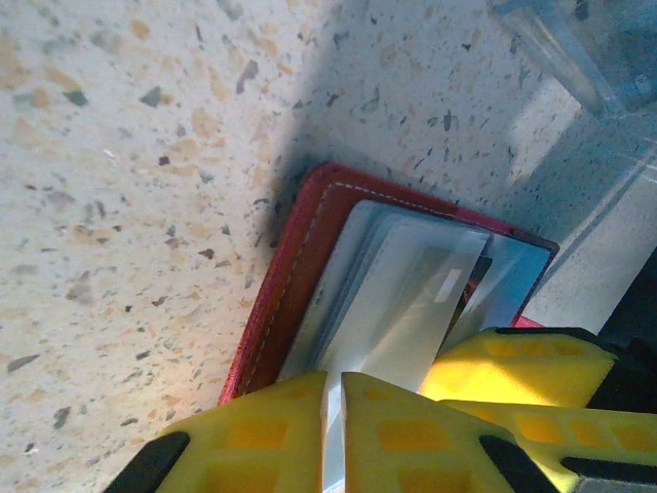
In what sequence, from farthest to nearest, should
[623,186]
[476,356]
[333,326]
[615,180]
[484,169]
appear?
[623,186], [615,180], [476,356], [484,169], [333,326]

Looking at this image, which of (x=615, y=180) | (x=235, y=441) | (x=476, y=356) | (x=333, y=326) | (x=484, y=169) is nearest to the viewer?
(x=235, y=441)

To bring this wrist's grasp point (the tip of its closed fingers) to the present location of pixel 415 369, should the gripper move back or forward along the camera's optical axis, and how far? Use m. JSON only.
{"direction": "forward", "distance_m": 0.035}

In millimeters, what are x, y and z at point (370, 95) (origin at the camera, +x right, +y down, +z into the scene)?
(8, -29, 75)

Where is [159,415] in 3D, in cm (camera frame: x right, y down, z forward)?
(-3.4, 3.4, 7.9)

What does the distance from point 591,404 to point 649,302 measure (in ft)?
1.819

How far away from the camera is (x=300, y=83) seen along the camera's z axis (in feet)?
0.212

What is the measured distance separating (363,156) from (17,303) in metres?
0.062

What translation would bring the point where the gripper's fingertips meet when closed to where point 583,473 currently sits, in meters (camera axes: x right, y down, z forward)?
(0.059, 0.020, 0.001)

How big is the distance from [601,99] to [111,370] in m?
0.167

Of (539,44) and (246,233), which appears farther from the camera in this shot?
(539,44)

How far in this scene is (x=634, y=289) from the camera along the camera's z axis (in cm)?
56.2

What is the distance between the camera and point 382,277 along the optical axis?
89 mm

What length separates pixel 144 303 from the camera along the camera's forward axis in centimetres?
6.5

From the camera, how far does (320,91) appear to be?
68mm

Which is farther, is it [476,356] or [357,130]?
[476,356]

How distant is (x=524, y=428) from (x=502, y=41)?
10.0 centimetres

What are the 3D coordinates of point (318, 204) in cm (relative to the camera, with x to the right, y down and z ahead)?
(-0.2, -0.7, 7.0)

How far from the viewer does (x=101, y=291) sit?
5.9cm

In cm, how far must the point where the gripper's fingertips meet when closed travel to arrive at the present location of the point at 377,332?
1.8

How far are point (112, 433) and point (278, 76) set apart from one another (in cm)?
7.0

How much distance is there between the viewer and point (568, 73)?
0.123 m

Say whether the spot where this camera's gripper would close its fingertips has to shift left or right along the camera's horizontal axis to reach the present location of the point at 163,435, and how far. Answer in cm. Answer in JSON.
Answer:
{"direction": "left", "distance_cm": 2.7}

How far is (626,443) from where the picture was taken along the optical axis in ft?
0.337

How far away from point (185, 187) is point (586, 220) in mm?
232

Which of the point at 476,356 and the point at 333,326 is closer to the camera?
the point at 333,326

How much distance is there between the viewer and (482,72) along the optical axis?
0.311ft
